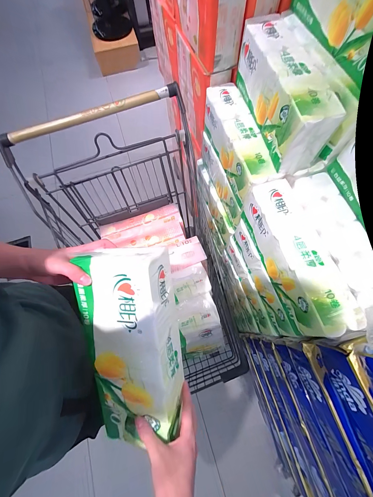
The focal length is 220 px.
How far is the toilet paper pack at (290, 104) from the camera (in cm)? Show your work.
Endpoints: (247, 19), (313, 161)
True span ~ 37.1 cm
Span in the image = sqrt((313 - 247)**2 + (161 - 19)**2) = 157 px
Depth = focal length * true span / span in the image = 220 * 37.1 / 157 = 52.0 cm
